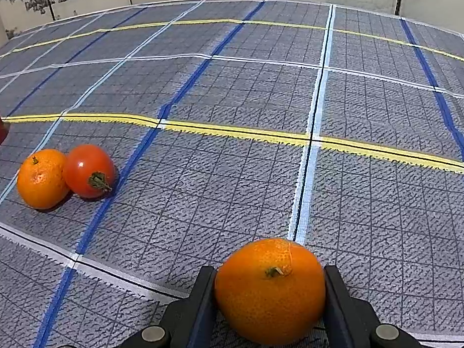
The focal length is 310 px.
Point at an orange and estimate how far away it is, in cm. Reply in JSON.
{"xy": [270, 284], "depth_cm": 9.5}
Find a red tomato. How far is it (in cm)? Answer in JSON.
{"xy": [90, 172], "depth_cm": 14.2}
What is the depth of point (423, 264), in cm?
12.9
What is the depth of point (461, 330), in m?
0.106
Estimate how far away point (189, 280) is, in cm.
12.8
